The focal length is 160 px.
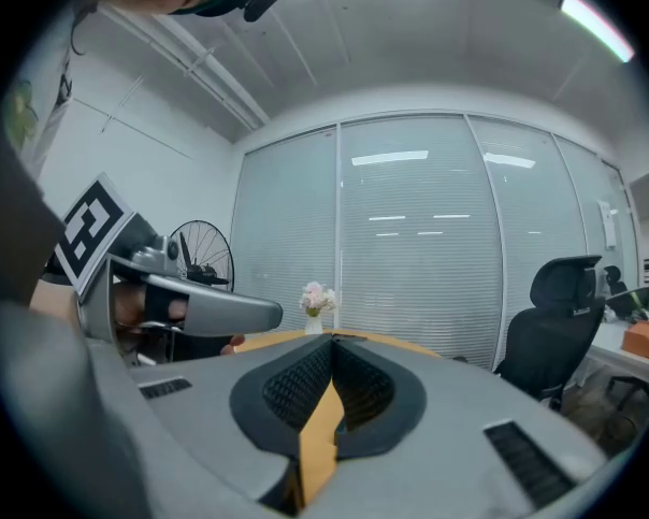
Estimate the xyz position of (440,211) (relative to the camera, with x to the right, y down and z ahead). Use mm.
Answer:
(754, -314, 892)

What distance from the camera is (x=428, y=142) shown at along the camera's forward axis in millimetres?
930

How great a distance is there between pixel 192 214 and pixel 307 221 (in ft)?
3.73

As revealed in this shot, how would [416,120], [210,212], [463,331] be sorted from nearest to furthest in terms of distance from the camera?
[463,331], [416,120], [210,212]

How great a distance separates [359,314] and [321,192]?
0.93 m

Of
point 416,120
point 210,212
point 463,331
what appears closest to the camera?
point 463,331

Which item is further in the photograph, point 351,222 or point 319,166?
point 319,166

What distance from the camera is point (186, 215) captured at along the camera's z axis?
1.22 m

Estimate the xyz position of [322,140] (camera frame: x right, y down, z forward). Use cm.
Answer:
(-2.2, -105.4, 123.3)

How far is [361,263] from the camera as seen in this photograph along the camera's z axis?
1.05 metres

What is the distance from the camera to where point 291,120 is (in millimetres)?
1405

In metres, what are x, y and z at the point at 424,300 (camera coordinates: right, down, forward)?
(0.624, 0.259, 0.895)

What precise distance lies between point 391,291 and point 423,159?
978 millimetres

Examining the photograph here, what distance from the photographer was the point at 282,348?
87mm

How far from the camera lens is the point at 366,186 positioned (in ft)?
3.52

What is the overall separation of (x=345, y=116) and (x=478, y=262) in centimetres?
161.1

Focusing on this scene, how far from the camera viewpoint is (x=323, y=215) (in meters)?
1.16

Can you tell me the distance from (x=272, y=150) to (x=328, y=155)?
0.67m

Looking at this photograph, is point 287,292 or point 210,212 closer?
point 287,292

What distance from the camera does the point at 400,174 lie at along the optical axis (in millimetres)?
996

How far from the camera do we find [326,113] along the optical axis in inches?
49.75

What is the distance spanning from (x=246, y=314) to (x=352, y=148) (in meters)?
1.41

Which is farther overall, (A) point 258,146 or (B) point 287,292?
(A) point 258,146
